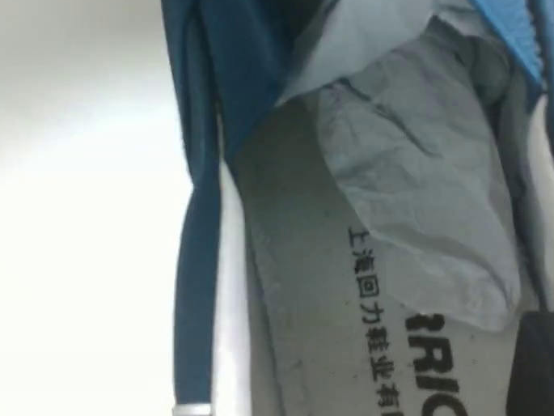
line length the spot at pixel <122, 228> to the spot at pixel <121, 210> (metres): 0.008
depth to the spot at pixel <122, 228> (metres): 0.319
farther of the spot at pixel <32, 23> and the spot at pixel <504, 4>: spot at pixel <32, 23>
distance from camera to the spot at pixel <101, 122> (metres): 0.320
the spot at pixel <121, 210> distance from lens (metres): 0.319
